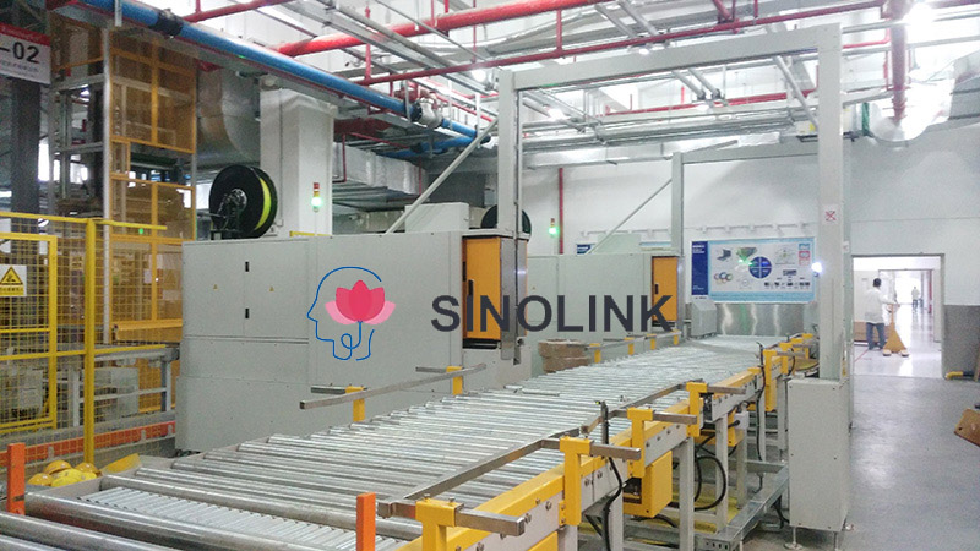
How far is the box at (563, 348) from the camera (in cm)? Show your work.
Edge pixels: (538, 348), (588, 348)
Actual size ≈ 46.7 cm
Size in the image = 588 - 538 = 50 px
Focal length ≈ 730 px
Distance = focal length * actual size / size in the image = 730 * 46.7 / 50 = 681.8 cm
